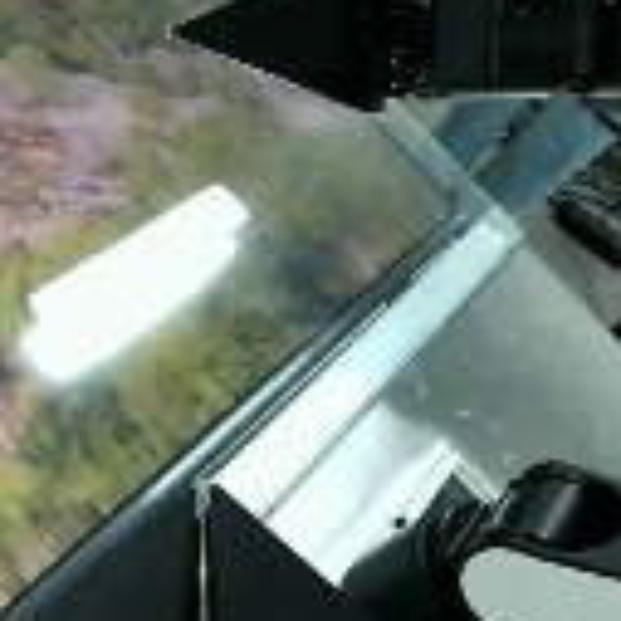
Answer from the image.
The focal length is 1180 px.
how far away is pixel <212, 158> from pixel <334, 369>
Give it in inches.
The distance is about 7.5in.

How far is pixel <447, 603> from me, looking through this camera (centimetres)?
Roughly 63.2cm.

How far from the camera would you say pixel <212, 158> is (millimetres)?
Pixel <212, 158> sits about 894mm away.

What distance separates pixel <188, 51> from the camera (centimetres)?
The camera is 95.5cm from pixel <188, 51>.

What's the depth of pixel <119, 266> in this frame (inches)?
It's about 30.0in away.

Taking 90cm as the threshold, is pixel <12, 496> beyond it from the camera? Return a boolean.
false

